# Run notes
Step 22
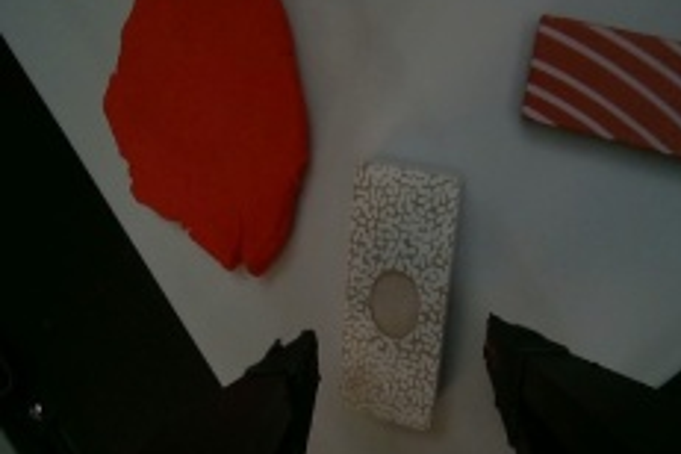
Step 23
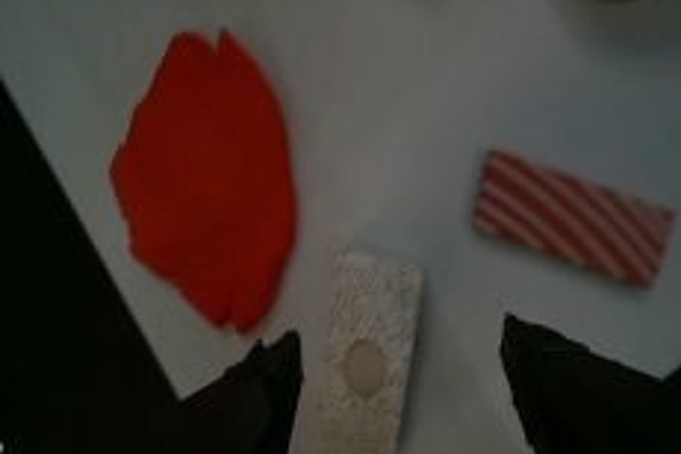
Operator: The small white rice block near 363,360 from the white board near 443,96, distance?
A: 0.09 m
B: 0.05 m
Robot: A
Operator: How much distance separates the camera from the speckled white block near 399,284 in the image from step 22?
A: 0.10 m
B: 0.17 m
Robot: B
